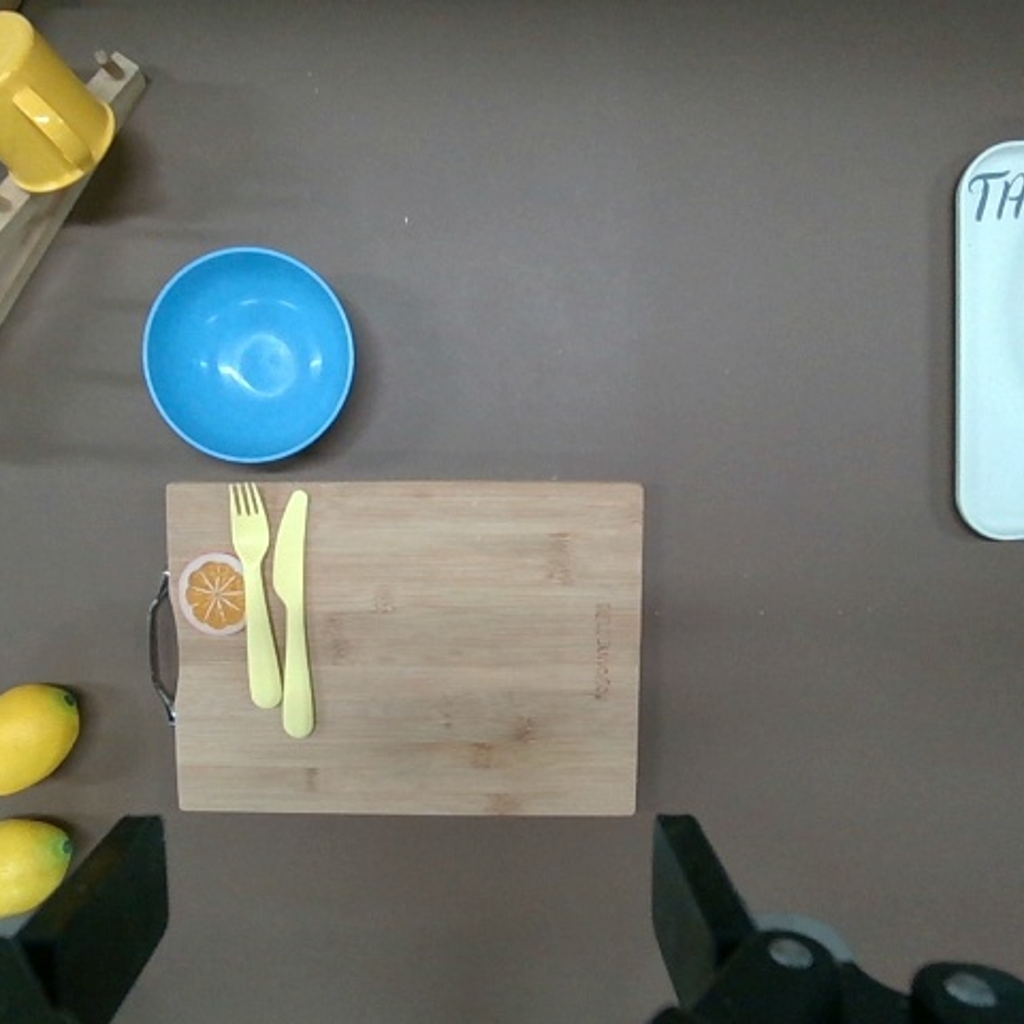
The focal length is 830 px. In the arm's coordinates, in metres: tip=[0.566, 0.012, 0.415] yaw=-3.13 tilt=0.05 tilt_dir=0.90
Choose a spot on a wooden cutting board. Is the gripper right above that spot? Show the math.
Wooden cutting board: at (457, 641)
Where the gripper would land: (469, 534)
Gap right in the picture ≈ -0.009 m
Gap up in the picture ≈ -0.074 m
Picture right, in the arm's axes = (cos(yaw), sin(yaw)) = (cos(-3.13), sin(-3.13)) = (-1.000, -0.012)
Picture up, in the arm's axes = (-sin(yaw), cos(yaw)) = (0.012, -1.000)
Move = gap right × picture right + gap up × picture up = -0.009 × (-1.000, -0.012) + (-0.074) × (0.012, -1.000) = (0.008, 0.074) m
Target = tip + move = (0.566, 0.012) + (0.008, 0.074) = (0.574, 0.086) m
Distance to move = √(0.008² + 0.074²) = 0.074 m
Lined up (within 0.02 m)? 0.074 ≥ 0.02, so no
